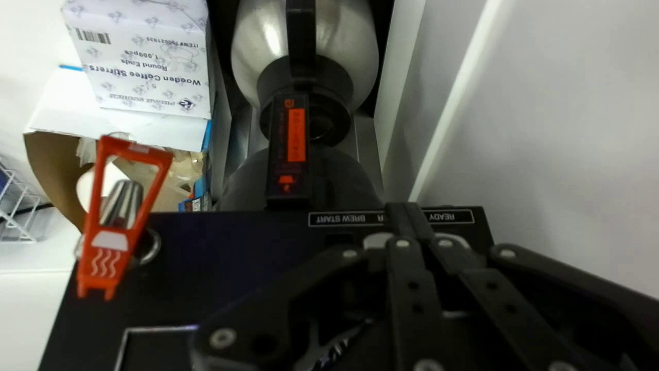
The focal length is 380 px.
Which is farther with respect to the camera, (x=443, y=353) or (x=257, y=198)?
(x=257, y=198)

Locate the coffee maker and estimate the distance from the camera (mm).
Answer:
(242,247), 193 mm

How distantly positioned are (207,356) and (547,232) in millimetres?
271

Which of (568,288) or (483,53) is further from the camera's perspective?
(483,53)

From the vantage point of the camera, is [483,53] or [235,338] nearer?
[235,338]

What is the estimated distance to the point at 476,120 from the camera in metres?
0.378

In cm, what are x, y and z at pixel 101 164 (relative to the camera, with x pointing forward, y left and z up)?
(14.3, 8.7, 0.9)

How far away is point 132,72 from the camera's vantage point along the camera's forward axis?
460mm

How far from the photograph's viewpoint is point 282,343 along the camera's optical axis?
0.284ft

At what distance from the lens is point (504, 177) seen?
333mm

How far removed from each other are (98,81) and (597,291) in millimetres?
541

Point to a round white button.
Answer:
[377,240]

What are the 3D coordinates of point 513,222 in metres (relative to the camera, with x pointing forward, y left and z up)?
(0.322, -0.154, -0.030)

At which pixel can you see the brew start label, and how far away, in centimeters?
(337, 219), 20.4 centimeters

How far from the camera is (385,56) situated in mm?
549

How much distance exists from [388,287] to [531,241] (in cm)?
24.6

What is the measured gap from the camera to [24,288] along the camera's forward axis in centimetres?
71.5

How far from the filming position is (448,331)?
8.0cm

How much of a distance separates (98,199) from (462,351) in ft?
0.448

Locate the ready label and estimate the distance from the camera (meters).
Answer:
[452,216], 0.217 meters

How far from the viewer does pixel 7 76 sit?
1.779ft
